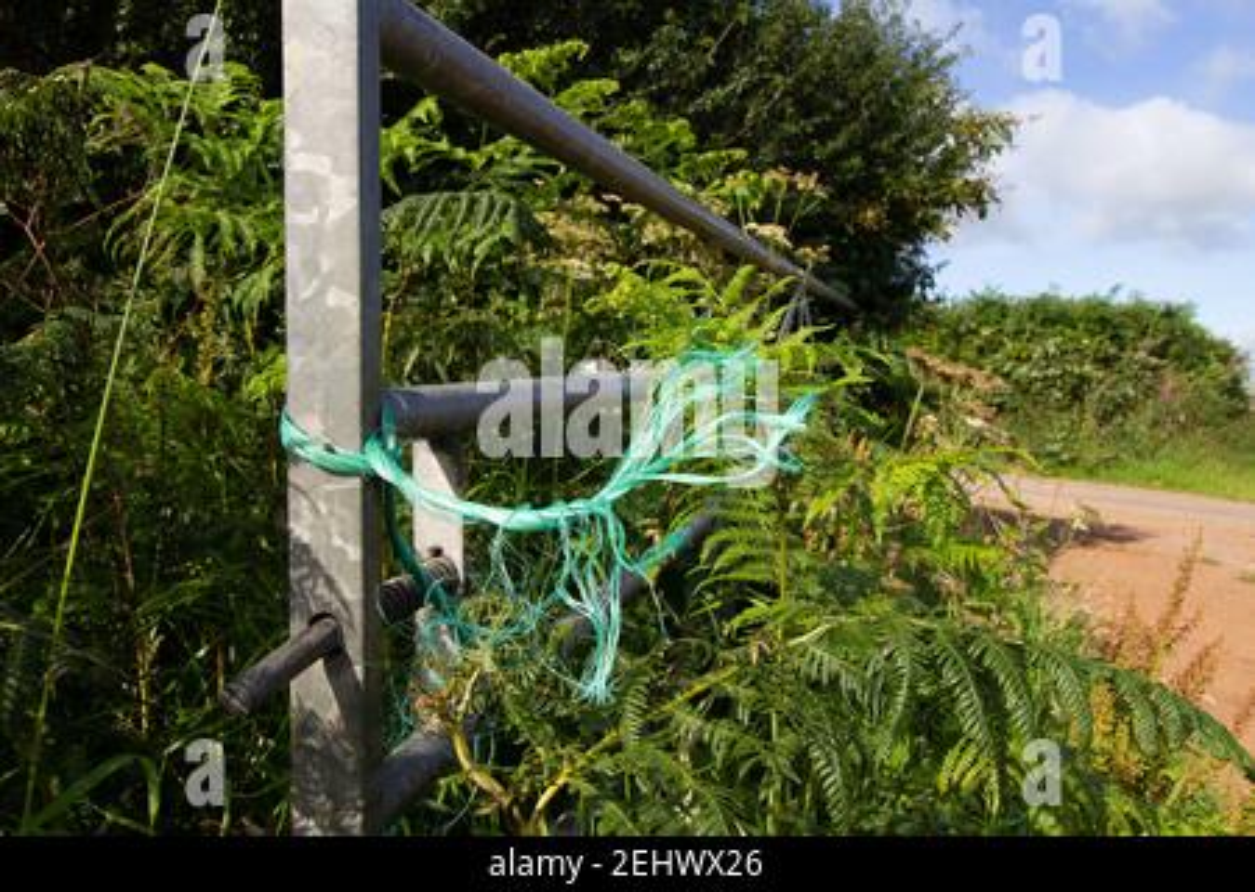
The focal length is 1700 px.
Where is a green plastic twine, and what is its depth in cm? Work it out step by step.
Pixel: (589, 517)
Endpoints: (400, 550), (801, 427)
Span in the image = sqrt((801 - 400)**2 + (550 - 427)**2) = 419 px
True span ~ 25.0 cm
Depth = focal length * true span / span in the image = 1700 * 25.0 / 419 = 101.4 cm
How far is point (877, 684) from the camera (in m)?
1.037
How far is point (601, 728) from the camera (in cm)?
103.9
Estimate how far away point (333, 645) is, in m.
0.919
